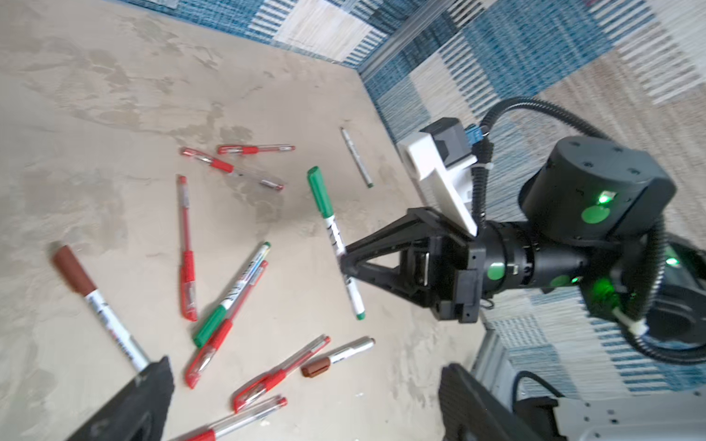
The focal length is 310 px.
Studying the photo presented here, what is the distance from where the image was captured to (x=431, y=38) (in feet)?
2.546

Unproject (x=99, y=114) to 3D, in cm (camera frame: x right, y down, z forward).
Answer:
(-26.7, -10.4, 28.9)

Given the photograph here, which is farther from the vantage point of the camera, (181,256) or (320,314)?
(320,314)

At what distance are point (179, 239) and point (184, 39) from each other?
299 mm

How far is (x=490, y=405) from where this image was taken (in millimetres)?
81

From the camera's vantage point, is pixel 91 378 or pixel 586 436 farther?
pixel 586 436

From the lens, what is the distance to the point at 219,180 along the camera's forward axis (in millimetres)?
372

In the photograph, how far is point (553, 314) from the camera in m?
0.755

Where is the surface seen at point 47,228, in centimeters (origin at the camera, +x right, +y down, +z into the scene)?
(-25.5, 0.7, 22.7)

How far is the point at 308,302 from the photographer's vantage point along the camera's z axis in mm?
409

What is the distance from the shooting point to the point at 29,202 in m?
0.223

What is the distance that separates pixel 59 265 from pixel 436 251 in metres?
0.312

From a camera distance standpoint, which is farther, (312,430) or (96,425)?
(312,430)

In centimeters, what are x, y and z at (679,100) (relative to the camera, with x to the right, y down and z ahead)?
(53.6, -19.0, 60.0)

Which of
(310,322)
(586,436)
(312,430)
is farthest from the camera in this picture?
(586,436)

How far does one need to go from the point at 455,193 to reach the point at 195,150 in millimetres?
296

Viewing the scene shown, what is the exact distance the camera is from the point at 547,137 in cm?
70.7

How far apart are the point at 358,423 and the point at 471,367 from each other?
1.071 ft

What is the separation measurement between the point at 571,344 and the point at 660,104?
18.14 inches

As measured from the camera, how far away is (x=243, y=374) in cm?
31.1

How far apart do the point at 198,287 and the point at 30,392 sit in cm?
13.9

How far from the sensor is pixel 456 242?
0.271 m

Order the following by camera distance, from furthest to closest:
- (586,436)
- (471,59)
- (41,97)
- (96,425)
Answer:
(471,59) > (586,436) > (41,97) > (96,425)
